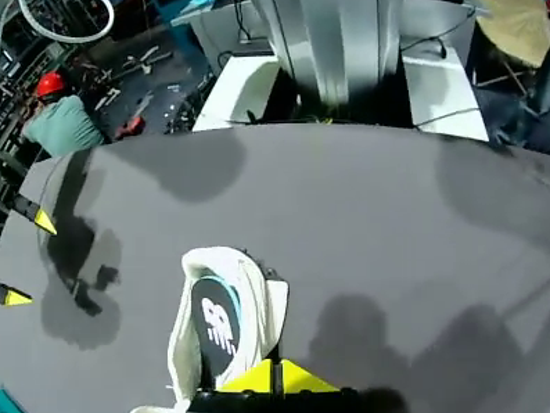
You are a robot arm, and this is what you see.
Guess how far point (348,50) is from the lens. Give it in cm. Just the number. 59.2
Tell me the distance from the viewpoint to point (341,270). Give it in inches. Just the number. 12.5
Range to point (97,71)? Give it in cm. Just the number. 230.2
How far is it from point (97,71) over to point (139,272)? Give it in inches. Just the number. 113.4
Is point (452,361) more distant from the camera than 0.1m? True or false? true
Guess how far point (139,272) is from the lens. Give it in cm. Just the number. 38.8
